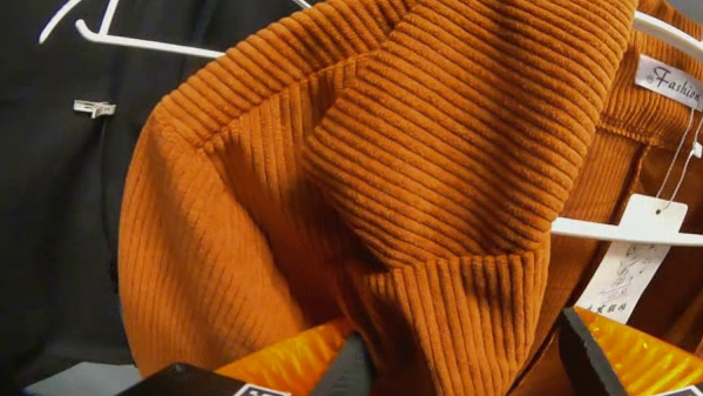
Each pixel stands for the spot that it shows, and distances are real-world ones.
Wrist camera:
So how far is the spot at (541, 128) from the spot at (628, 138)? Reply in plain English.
Around 69 mm.
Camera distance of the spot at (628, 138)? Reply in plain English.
Approximately 112 mm.
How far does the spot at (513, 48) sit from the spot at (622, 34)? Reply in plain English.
It comes to 30 mm.
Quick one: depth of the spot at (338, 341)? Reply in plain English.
I'd estimate 120 mm.
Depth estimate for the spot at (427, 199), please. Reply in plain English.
That's 91 mm.
